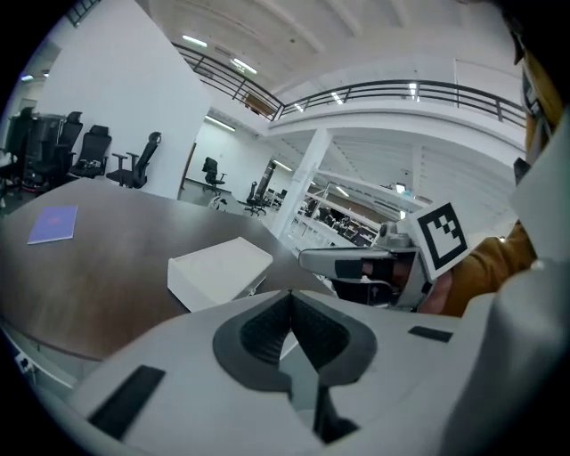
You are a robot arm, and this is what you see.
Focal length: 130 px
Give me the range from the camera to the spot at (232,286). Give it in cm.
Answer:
~25 centimetres
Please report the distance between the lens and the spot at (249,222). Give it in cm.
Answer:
~91 centimetres
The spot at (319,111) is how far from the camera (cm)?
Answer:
~220 centimetres
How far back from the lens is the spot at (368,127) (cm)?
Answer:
~157 centimetres
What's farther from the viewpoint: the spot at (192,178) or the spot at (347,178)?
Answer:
The spot at (192,178)
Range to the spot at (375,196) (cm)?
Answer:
~190 centimetres
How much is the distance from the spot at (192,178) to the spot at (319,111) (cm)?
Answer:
~482 centimetres
